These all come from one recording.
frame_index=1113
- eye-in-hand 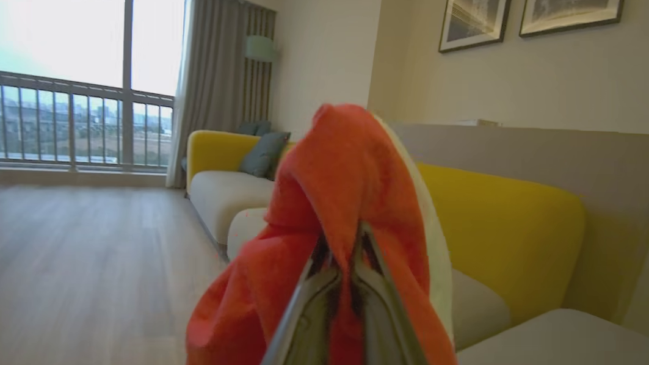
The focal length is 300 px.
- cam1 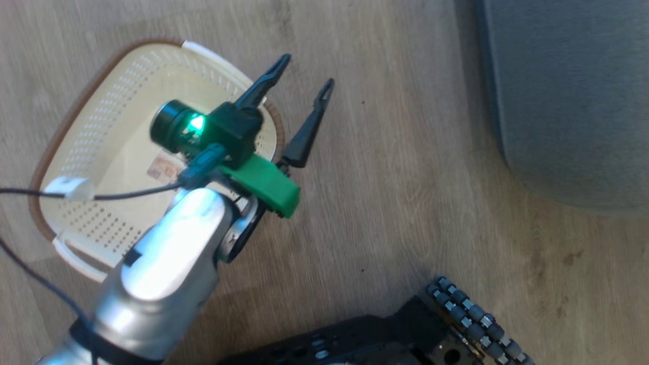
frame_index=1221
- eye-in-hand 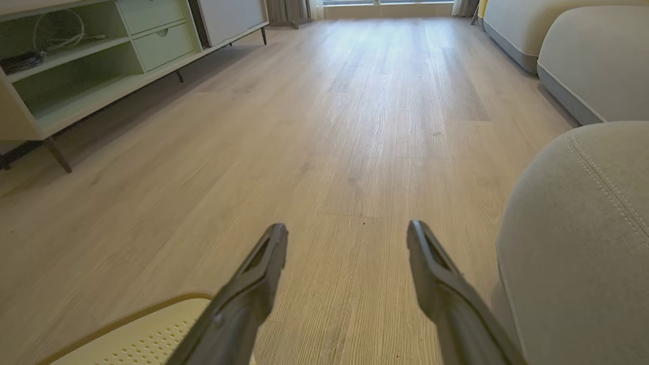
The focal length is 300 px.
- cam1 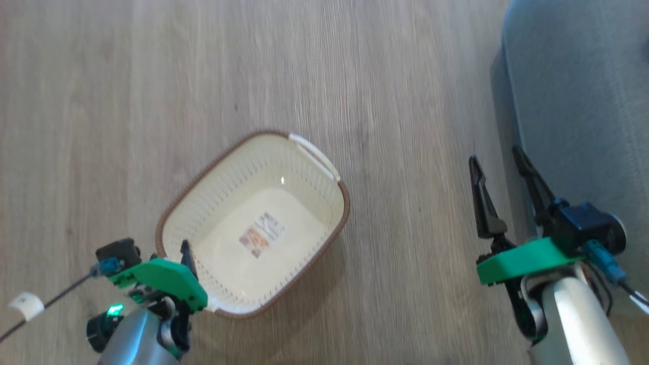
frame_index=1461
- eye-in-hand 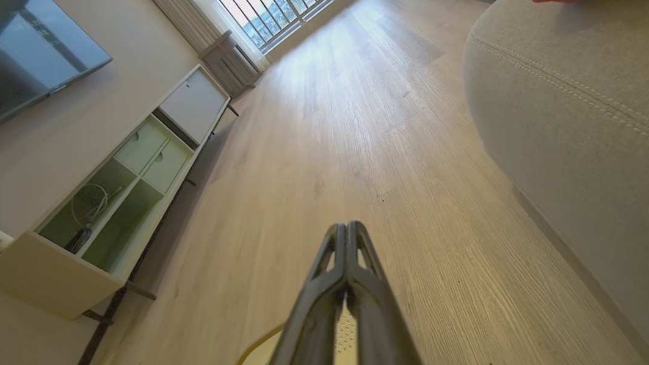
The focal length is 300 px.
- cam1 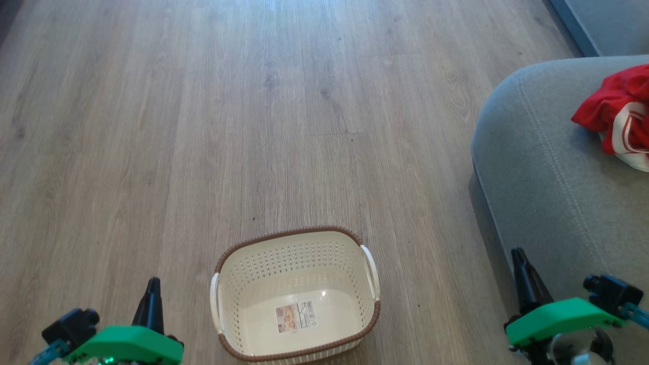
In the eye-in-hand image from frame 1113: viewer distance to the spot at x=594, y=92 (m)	1.02
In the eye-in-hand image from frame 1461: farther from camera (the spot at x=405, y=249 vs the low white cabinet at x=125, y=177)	low white cabinet at x=125, y=177
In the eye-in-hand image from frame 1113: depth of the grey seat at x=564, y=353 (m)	0.51
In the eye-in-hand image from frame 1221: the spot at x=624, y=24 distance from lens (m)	0.86
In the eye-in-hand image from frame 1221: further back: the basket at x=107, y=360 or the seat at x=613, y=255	basket
